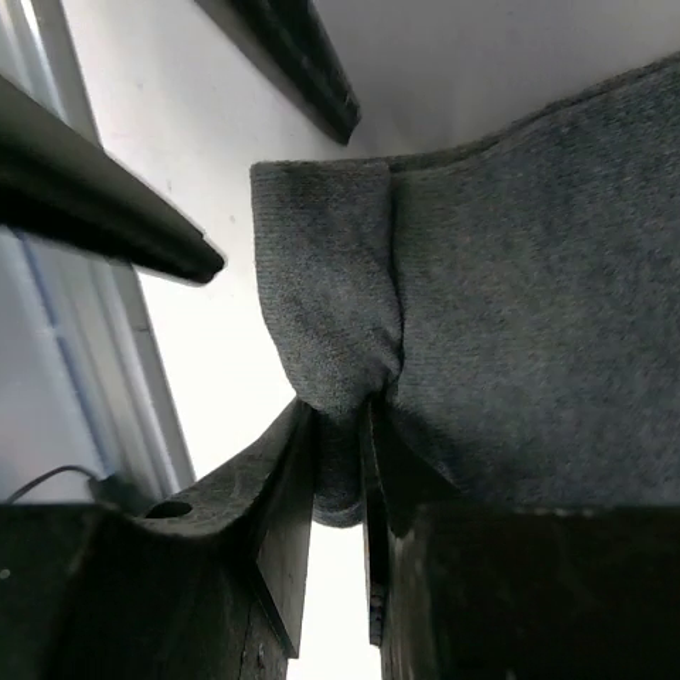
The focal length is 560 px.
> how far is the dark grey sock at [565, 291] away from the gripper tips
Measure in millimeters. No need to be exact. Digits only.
70
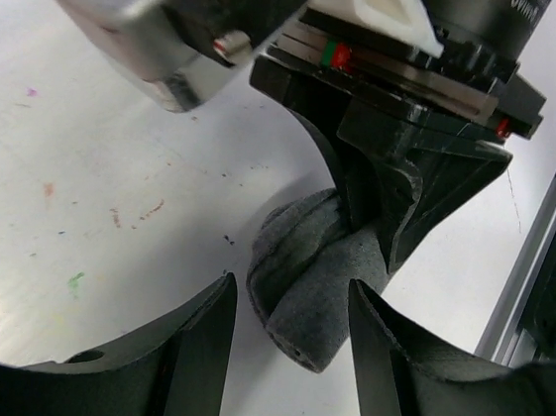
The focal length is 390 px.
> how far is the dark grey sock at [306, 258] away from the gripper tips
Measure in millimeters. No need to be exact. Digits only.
40
